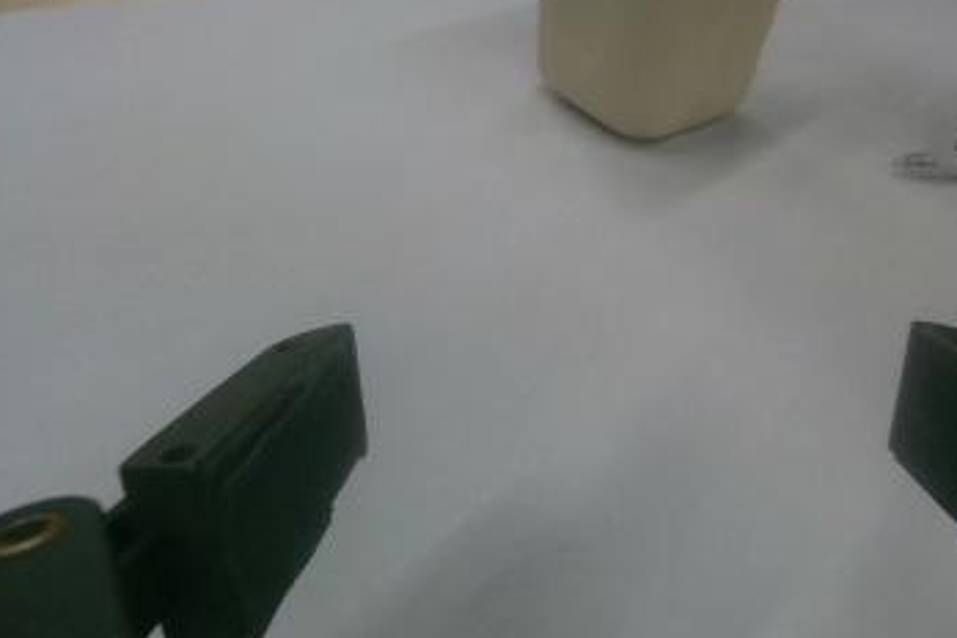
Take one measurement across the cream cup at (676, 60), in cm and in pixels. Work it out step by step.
Actual span: about 9.5 cm
Opposite edges: (537, 60), (757, 60)
Apparent span = 757 - 537 = 220 px
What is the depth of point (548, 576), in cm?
12.6
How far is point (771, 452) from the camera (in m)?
0.153
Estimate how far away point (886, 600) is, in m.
0.129
